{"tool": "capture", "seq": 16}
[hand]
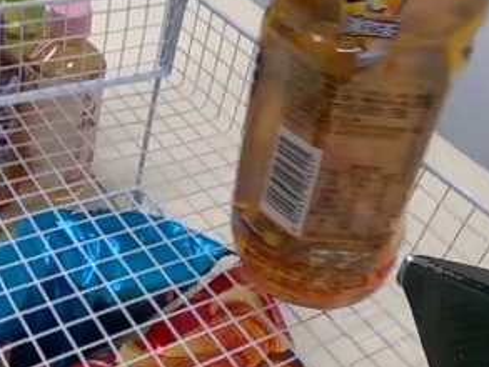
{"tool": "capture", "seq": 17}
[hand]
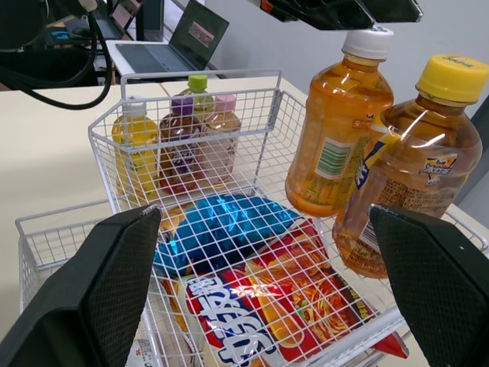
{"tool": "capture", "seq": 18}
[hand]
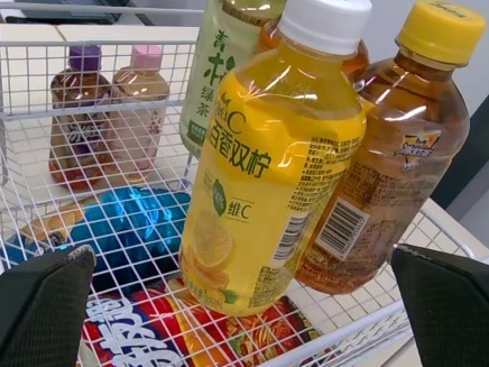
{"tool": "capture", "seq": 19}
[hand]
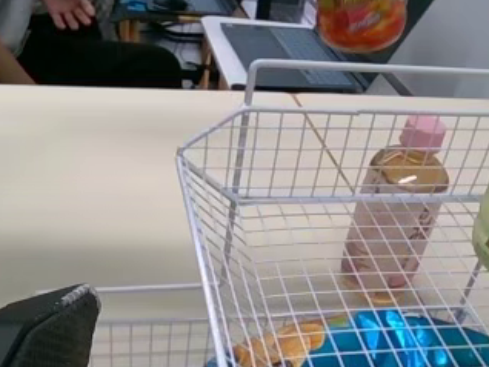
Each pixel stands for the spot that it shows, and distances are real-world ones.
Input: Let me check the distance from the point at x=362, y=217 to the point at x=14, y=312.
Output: 15.5 in
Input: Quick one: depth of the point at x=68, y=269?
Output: 20.1 in
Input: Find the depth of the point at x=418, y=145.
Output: 18.1 in
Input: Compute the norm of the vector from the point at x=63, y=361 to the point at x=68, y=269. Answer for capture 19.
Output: 17.6 in
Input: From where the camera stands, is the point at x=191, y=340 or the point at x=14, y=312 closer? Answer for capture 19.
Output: the point at x=14, y=312
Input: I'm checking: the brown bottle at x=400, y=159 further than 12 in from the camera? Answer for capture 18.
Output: no
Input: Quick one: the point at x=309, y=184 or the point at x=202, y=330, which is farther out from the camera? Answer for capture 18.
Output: the point at x=202, y=330
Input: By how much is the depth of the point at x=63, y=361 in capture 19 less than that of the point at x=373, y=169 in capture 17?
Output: 5.3 in
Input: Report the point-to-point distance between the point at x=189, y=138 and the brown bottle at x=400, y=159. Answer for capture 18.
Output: 5.5 in
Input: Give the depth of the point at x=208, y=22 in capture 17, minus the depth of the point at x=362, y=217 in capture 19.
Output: 25.0 in
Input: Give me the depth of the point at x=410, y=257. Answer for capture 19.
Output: 17.5 in
